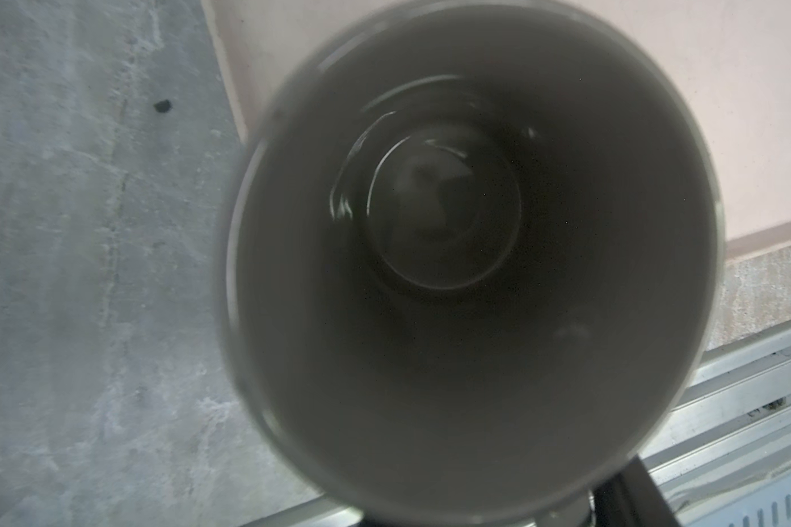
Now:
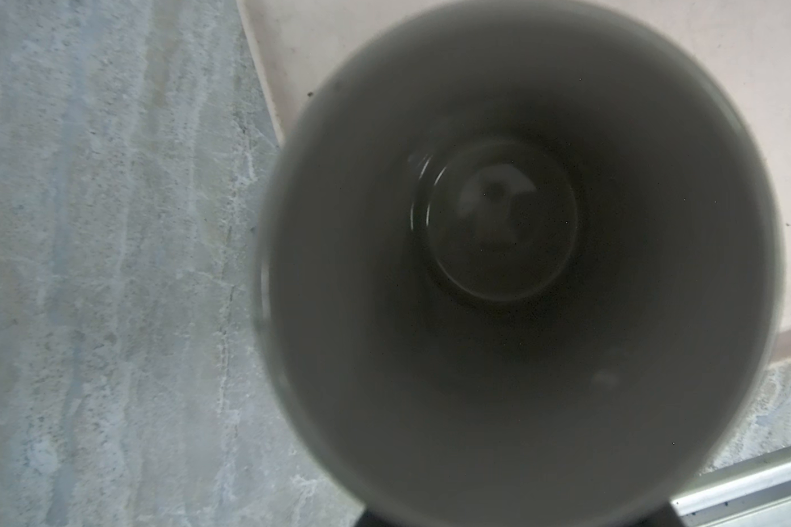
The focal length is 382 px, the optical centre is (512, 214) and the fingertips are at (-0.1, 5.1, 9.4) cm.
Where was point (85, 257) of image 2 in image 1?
out of view
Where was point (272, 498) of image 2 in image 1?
[172, 426]
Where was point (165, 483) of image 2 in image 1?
[20, 416]
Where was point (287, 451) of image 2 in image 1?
[195, 371]
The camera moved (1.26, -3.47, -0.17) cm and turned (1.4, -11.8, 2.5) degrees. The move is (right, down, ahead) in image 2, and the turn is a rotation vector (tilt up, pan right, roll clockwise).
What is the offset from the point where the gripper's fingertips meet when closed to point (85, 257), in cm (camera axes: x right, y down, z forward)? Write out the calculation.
Match in image 1: out of view, so can't triangulate
Depth by eye ≈ 16.6 cm
Right of the camera ≈ -18.6 cm
Down from the camera ≈ 1.7 cm
From the fingertips = (right, down, depth) - fingertips = (-18.6, 1.7, 16.6) - (-0.1, 5.1, 9.4) = (-18.5, -3.4, 7.2) cm
Between the fingers? no
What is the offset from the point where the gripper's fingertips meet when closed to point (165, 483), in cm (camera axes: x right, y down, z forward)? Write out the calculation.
Match in image 1: (20, 416)
Lens distortion: small, but non-square pixels can throw off triangulation
Depth by eye ≈ 17.6 cm
Right of the camera ≈ -16.0 cm
Down from the camera ≈ 11.6 cm
From the fingertips = (right, down, depth) - fingertips = (-16.0, 11.6, 17.6) - (-0.1, 5.1, 9.4) = (-15.9, 6.5, 8.2) cm
Between the fingers? no
